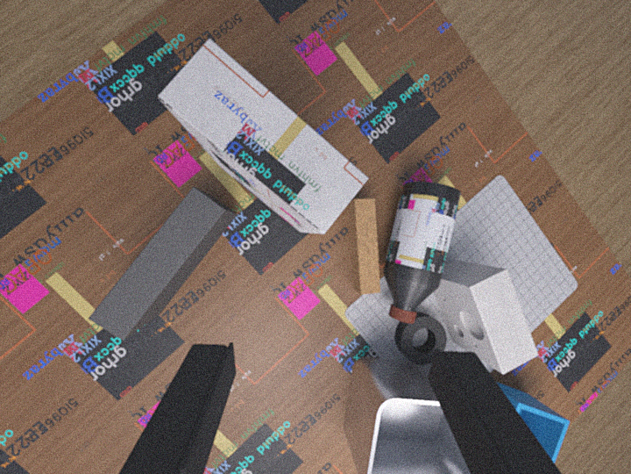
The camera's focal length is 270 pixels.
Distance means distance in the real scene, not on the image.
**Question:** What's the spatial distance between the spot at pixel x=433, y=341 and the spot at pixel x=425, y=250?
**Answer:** 138 millimeters

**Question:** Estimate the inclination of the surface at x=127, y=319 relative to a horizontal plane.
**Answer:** 0°

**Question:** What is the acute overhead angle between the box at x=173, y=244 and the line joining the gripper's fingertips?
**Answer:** 55°

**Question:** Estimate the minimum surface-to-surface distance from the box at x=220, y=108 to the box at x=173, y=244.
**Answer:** 31 millimeters

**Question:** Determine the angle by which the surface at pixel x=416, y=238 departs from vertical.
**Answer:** 56°

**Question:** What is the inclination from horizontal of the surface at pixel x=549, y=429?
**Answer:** 90°

